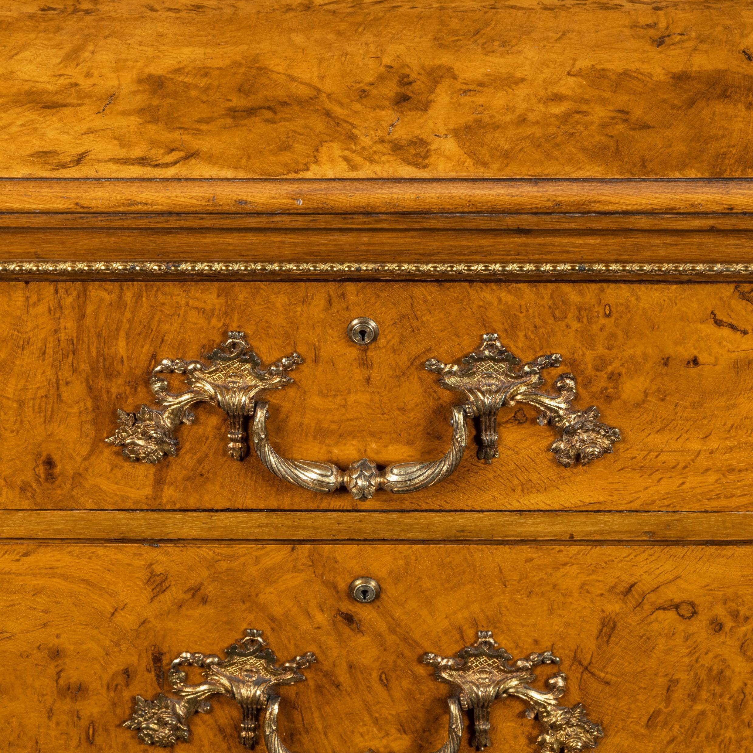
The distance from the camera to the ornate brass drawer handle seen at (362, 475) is 68.8 centimeters.
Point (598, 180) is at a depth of 65.4 centimeters.
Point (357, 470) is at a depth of 69.2 centimeters.
